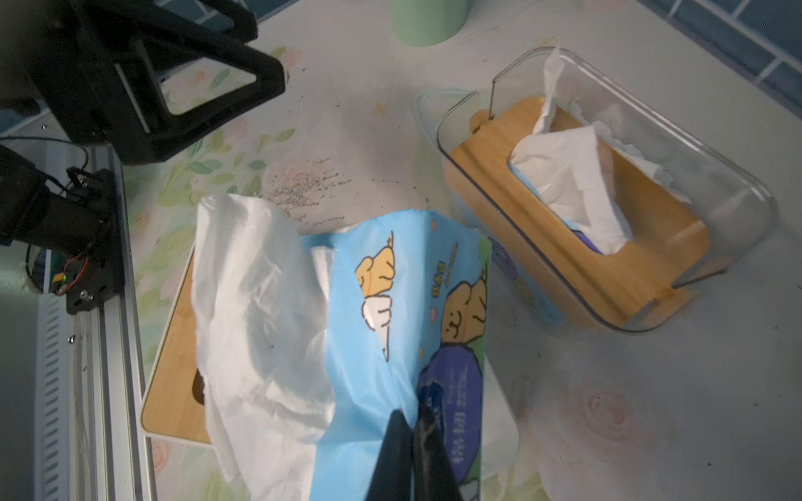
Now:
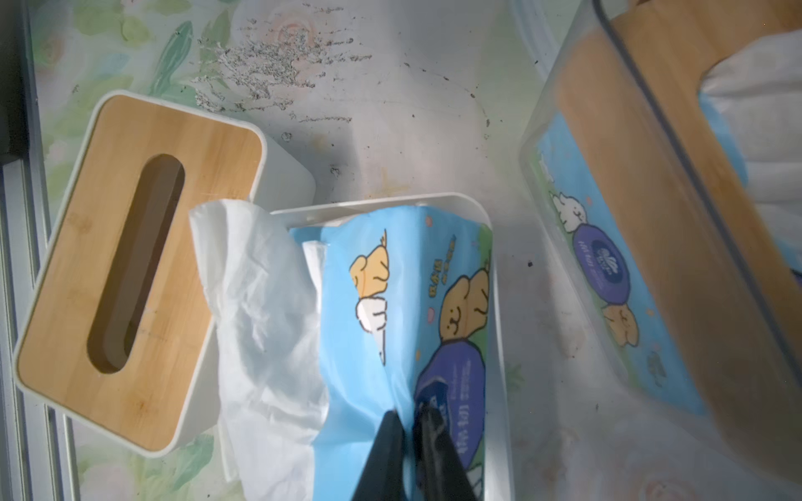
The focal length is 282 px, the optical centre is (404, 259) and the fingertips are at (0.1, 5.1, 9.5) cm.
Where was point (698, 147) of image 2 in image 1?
[514, 187]
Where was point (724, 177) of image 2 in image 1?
[529, 197]
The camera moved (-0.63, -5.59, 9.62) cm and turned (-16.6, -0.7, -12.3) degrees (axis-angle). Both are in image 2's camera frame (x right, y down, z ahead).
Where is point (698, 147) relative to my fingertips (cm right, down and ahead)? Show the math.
Match in image 1: (514, 187)
Lens distortion: small
Corrected for the turn = (514, 187) rotated by (16.6, 0.7, 12.3) degrees = (555, 121)
Parallax in x = 555 - 698 = -143 px
Pixels from centre = 555 - 404 = 151 px
Depth = (focal length * move right - pixels from centre * move ahead) / parallax = (282 * (-0.63) - 151 * 9.62) / (-143) = (-177.66 - 1452.62) / (-143) = -1630.28 / (-143) = 11.4 cm
Right of the camera ~ 11.9 cm
Down from the camera ~ -4.2 cm
From the fingertips = (right, down, depth) - fingertips = (11.9, -4.2, 11.4) - (0.1, 5.1, 9.5) = (11.8, -9.3, 1.9) cm
Would closing now pinch that exact spot? no
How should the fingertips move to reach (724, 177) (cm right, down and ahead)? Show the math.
Match in image 1: (529, 197)
Lens distortion: small
Corrected for the turn = (529, 197) rotated by (16.6, 0.7, 12.3) degrees = (567, 136)
Parallax in x = 567 - 724 = -157 px
Pixels from centre = 567 - 404 = 163 px
Depth = (focal length * move right - pixels from centre * move ahead) / parallax = (282 * (-0.63) - 163 * 9.62) / (-157) = (-177.66 - 1568.06) / (-157) = -1745.72 / (-157) = 11.1 cm
Right of the camera ~ 12.6 cm
Down from the camera ~ -3.0 cm
From the fingertips = (right, down, depth) - fingertips = (12.6, -3.0, 11.1) - (0.1, 5.1, 9.5) = (12.5, -8.1, 1.6) cm
Would closing now pinch that exact spot? no
